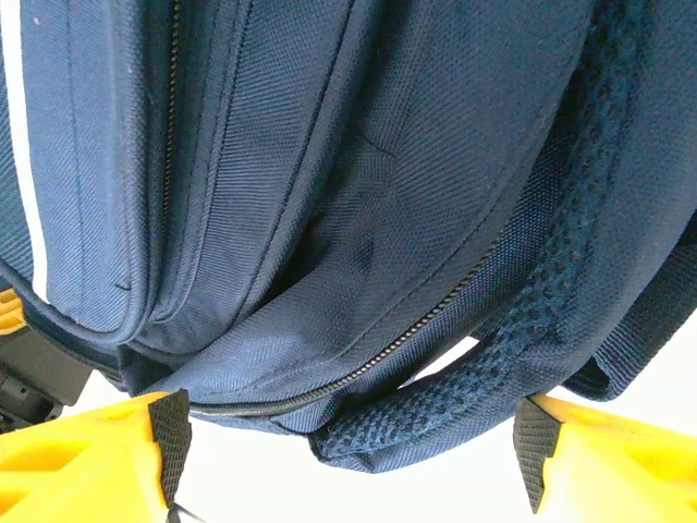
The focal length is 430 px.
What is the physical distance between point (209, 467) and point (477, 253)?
0.969ft

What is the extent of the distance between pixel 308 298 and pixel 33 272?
0.416ft

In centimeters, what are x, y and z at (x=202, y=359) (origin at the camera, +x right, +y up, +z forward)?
(-4.2, -2.8, 12.5)

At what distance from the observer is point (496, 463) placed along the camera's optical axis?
16.7cm

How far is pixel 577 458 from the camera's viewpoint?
70 millimetres

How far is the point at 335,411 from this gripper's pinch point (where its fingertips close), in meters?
0.03

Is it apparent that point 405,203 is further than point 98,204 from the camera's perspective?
No

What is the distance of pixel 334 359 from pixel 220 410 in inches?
2.13

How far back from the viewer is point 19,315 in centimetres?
21.8

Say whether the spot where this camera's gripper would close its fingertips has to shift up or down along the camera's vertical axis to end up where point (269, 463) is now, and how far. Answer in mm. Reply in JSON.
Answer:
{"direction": "down", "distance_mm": 89}

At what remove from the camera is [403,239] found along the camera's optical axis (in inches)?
3.41

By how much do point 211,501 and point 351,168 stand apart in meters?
0.32

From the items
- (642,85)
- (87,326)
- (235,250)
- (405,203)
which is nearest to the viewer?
(642,85)

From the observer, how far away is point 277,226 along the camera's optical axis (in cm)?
10.2

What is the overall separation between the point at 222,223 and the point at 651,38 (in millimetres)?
93

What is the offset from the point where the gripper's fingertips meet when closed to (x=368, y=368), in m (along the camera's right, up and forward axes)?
(0.004, 0.009, 0.003)

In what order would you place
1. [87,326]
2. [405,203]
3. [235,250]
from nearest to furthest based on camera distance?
[405,203], [235,250], [87,326]

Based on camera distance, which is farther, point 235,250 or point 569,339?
point 235,250

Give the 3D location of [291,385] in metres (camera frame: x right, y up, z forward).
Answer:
(-0.014, -0.031, 0.108)

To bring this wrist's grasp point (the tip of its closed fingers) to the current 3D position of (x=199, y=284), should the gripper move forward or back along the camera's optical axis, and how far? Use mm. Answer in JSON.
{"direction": "forward", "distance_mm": 31}

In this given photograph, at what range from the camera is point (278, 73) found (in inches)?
3.32

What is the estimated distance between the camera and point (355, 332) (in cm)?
9.4

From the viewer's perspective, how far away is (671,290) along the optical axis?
0.318ft

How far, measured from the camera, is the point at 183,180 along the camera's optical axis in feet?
0.35

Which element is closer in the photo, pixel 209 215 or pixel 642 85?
pixel 642 85

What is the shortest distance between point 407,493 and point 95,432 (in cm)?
16.7

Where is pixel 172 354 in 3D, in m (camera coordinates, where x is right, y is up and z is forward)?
(-0.063, -0.034, 0.155)
